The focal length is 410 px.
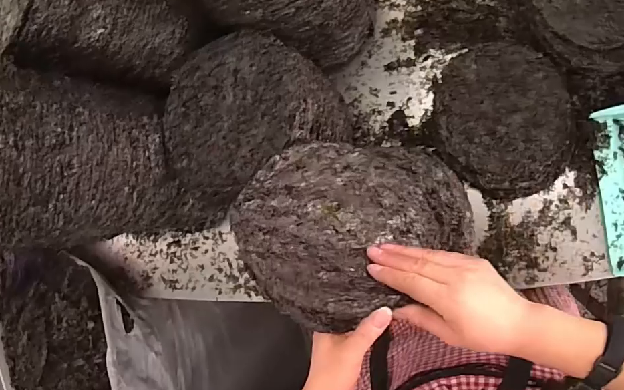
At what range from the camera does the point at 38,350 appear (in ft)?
1.973

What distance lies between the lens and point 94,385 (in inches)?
25.59

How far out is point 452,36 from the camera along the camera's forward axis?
0.577 metres

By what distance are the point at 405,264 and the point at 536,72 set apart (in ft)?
1.204

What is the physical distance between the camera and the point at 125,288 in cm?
80.6

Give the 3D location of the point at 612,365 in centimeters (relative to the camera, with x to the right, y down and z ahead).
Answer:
(24.6, 14.9, 25.5)

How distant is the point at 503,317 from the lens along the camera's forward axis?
0.299 meters

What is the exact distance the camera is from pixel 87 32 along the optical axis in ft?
1.358

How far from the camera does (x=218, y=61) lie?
0.485 m

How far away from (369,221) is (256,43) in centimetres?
25.1

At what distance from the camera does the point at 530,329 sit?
0.294m

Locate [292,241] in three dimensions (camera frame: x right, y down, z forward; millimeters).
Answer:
(-18, 41, 370)

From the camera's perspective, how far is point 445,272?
0.323 metres

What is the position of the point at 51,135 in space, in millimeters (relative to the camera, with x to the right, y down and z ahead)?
(-273, -59, 359)
